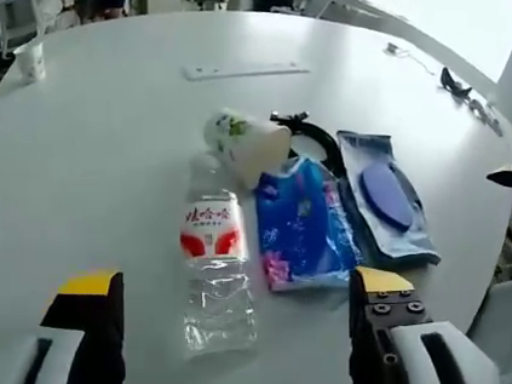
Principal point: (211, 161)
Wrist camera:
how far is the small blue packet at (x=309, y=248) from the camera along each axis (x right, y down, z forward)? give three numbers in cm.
(7.2, 7.4, 21.2)
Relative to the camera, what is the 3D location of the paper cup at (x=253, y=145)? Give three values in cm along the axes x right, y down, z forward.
(2.4, -1.8, 24.3)
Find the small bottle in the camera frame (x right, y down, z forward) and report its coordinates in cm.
(-0.6, 12.7, 17.7)
